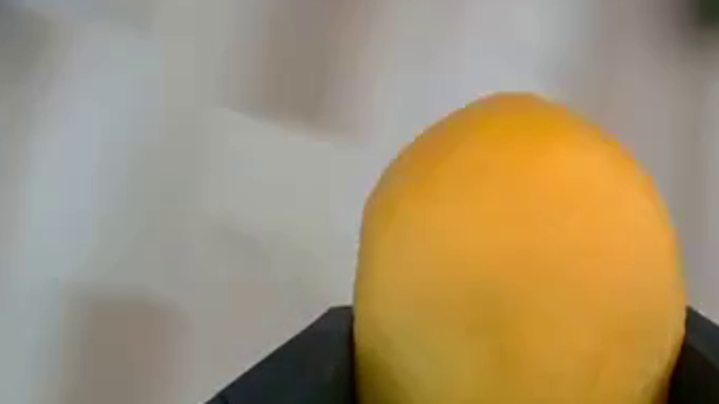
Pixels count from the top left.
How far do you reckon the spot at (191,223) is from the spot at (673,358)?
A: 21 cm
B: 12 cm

A

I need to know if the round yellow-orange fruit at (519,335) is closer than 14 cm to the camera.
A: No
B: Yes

B

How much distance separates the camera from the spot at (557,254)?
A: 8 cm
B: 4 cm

A

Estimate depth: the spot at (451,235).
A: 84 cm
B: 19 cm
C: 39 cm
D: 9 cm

D

